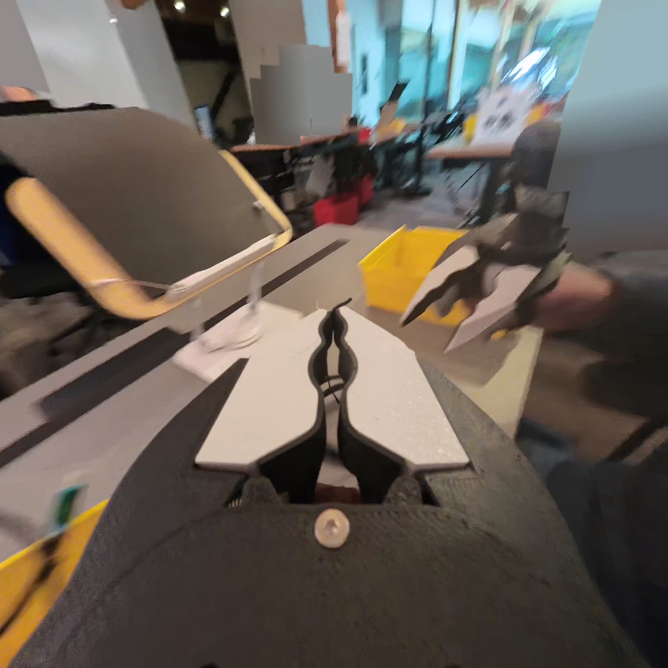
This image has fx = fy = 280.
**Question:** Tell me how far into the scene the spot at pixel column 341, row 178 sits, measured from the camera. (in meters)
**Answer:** Depth: 3.341 meters.

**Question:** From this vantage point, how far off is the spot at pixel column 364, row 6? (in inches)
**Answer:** It's 177.7 inches away.

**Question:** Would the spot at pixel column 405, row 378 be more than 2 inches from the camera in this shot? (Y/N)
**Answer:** Y

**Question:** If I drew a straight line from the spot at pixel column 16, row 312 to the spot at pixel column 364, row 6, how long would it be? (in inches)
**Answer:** Roughly 251.0 inches.

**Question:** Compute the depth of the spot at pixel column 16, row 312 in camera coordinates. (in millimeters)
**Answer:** I'd say 2325 millimeters.

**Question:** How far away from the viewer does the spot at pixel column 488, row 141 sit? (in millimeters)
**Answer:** 1669 millimeters or so.

